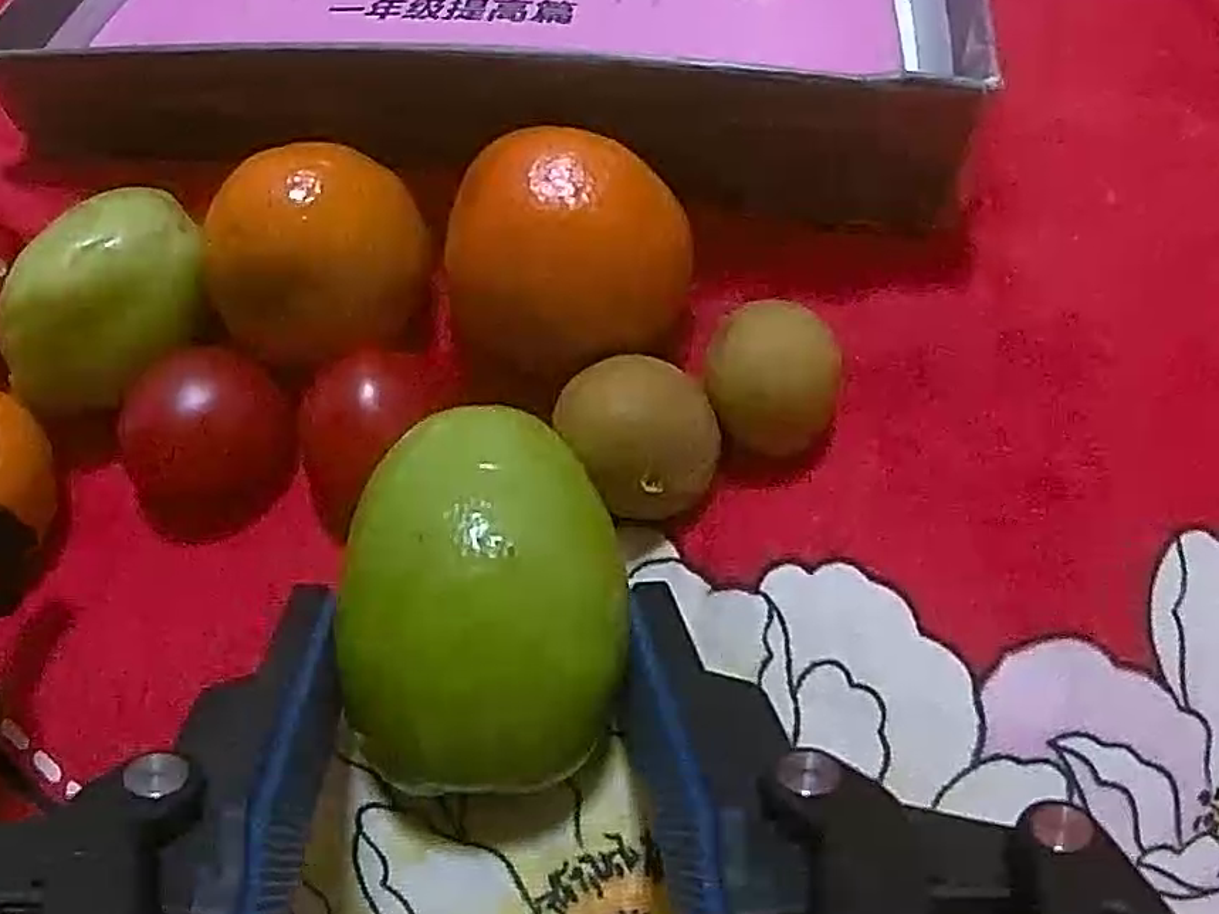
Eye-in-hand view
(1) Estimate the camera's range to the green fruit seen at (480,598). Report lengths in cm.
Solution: It's 10.0cm away.
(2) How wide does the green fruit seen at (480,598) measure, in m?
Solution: Approximately 0.037m.
